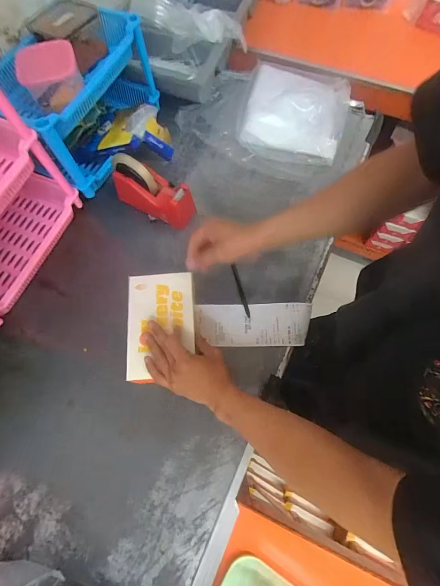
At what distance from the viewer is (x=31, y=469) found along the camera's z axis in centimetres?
47.7

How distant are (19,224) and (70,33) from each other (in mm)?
366

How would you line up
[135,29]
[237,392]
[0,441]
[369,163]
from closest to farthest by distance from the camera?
1. [369,163]
2. [237,392]
3. [0,441]
4. [135,29]

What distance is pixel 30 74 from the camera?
48.8 centimetres

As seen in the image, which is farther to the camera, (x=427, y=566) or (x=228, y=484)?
(x=228, y=484)

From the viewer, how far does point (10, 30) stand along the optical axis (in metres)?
0.575

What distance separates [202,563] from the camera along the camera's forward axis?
1.408 feet

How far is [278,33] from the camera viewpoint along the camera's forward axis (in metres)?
1.002

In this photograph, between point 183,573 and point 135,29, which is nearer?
point 183,573

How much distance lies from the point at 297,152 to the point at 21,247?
62.4 centimetres

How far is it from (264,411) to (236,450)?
0.442 ft

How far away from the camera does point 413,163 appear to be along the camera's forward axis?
13.94 inches

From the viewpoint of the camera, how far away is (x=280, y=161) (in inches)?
26.32

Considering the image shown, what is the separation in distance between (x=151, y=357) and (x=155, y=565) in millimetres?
299

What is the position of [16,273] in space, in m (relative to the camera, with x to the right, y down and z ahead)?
(-0.407, -0.039, 0.601)

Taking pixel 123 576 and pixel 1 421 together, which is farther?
pixel 1 421

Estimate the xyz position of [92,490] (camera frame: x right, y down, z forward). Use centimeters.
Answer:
(-19.9, 30.9, 46.5)

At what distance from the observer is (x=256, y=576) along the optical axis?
0.410 m

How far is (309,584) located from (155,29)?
109.3 cm

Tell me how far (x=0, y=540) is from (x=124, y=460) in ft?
0.661

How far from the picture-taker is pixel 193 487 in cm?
46.5

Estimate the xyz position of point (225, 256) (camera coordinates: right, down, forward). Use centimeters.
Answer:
(0.9, -5.5, 45.4)

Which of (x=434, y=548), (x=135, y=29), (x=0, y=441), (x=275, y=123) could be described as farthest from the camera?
(x=275, y=123)
